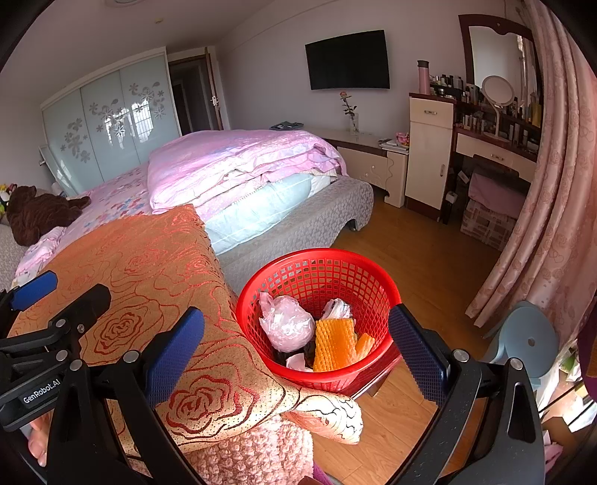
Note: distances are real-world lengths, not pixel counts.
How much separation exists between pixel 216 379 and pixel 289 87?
114.18 inches

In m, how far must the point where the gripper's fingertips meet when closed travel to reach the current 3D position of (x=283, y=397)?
0.09

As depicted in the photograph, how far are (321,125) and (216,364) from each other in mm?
2540

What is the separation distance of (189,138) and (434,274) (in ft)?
6.68

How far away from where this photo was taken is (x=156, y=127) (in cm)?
278.9

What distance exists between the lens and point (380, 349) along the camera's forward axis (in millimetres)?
211

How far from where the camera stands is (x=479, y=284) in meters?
0.86

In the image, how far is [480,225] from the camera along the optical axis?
1075 mm

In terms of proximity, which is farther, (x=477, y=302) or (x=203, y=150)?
(x=203, y=150)

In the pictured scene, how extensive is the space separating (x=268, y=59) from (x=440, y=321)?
3222mm

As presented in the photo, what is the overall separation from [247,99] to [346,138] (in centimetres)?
231.5

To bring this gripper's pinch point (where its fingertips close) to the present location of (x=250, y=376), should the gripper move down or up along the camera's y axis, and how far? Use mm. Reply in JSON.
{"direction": "down", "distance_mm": 71}

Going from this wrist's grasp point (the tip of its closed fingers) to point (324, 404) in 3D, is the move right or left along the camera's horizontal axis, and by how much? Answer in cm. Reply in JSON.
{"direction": "right", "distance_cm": 2.7}

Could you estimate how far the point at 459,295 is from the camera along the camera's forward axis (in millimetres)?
836

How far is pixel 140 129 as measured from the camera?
2630 millimetres

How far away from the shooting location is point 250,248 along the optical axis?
89.5cm

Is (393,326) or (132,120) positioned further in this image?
(132,120)

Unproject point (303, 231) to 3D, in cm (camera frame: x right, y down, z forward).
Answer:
(3.0, -6.3, 99.4)

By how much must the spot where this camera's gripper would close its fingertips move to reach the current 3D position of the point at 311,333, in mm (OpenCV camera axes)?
(20, 86, 175)

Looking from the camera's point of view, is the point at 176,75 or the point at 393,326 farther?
the point at 176,75

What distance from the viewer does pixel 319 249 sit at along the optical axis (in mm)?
356

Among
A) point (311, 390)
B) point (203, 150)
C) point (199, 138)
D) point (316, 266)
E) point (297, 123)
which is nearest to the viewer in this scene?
point (311, 390)

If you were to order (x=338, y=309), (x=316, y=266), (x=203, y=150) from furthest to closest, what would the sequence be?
(x=203, y=150) → (x=316, y=266) → (x=338, y=309)

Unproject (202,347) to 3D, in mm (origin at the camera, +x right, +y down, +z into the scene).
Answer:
(-88, 95, 188)

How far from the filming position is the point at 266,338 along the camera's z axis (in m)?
0.34

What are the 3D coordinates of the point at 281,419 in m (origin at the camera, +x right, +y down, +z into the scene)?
(-0.017, 0.201, 0.209)

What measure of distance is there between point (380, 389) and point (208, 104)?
4355 millimetres
